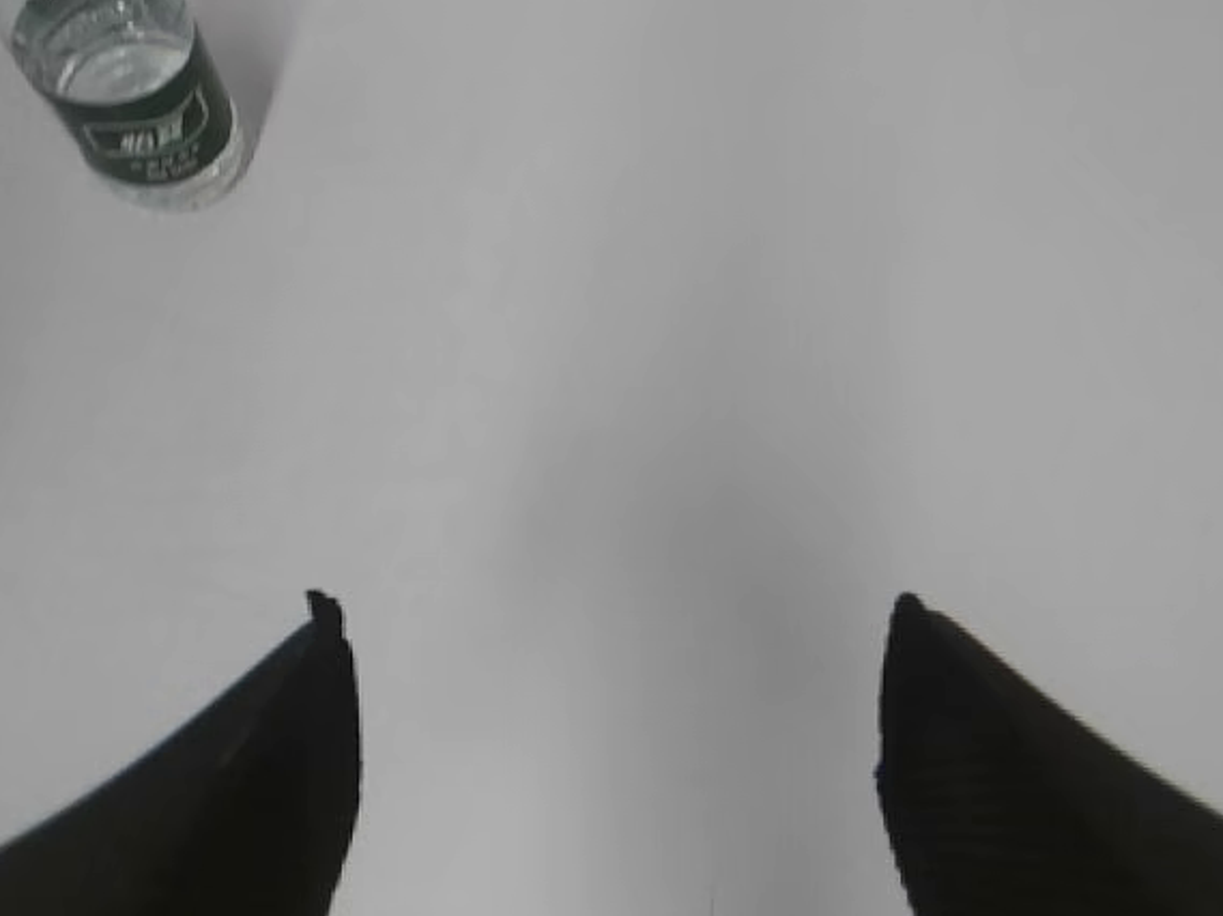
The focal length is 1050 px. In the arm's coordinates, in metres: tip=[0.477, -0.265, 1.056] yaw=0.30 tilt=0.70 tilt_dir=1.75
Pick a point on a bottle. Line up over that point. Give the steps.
Bottle: at (140, 97)
Where the gripper would land: (535, 732)
Gap right in the picture: about -0.145 m
Gap up in the picture: about 0.221 m
Picture right, in the arm's axes = (cos(yaw), sin(yaw)) = (cos(0.30), sin(0.30)) = (0.955, 0.296)
Picture up, in the arm's axes = (-sin(yaw), cos(yaw)) = (-0.296, 0.955)
Move = gap right * picture right + gap up * picture up = -0.145 * (0.955, 0.296) + 0.221 * (-0.296, 0.955) = (-0.204, 0.168) m
Goal = tip + move = (0.477, -0.265) + (-0.204, 0.168) = (0.273, -0.097) m
Length of the move = sqrt((-0.204)^2 + 0.168^2) = 0.264 m
Lined up before the move (within 0.02 m)? 0.264 >= 0.02, so no
